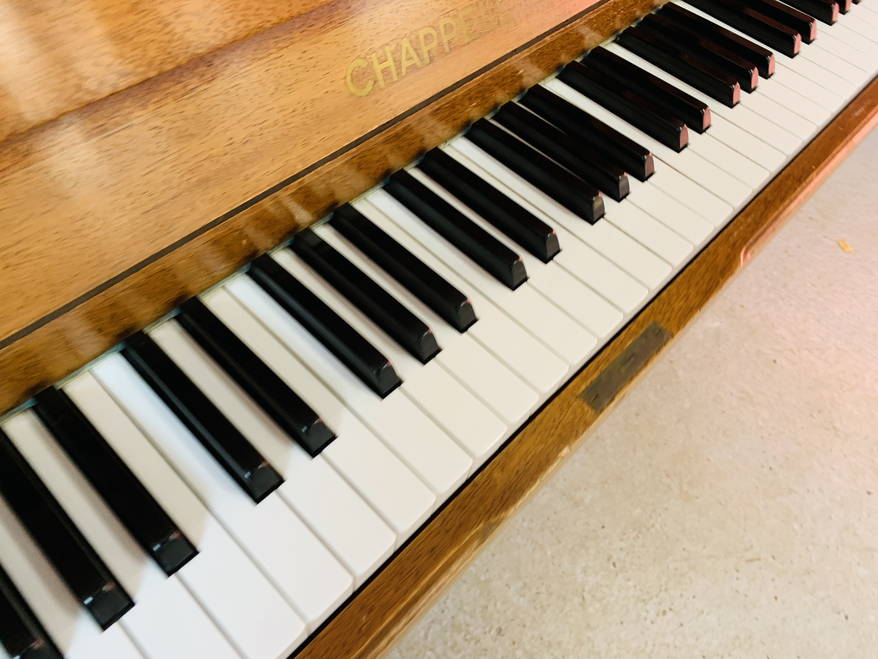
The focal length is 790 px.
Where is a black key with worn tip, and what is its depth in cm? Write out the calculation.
Location: (114, 481)
Opposite edges: (40, 392), (183, 564)
Size in the image = √((183 - 40)² + (564 - 392)²) = 224 px
Real size ≈ 8.9 cm
Depth = focal length × real size / size in the image = 790 × 8.9 / 224 = 31.4 cm
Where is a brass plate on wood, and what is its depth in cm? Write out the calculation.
Location: (625, 367)
Opposite edges: (588, 404), (664, 328)
Size in the image = √((664 - 588)² + (404 - 328)²) = 107 px
Real size ≈ 5.2 cm
Depth = focal length × real size / size in the image = 790 × 5.2 / 107 = 38.4 cm
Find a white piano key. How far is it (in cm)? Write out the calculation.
Location: (362, 393)
Opposite edges: (230, 290), (483, 456)
Size in the image = √((483 - 230)² + (456 - 290)²) = 303 px
Real size ≈ 13.5 cm
Depth = focal length × real size / size in the image = 790 × 13.5 / 303 = 35.2 cm
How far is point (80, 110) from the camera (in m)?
0.291
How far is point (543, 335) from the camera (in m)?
0.373
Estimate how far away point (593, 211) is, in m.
0.413
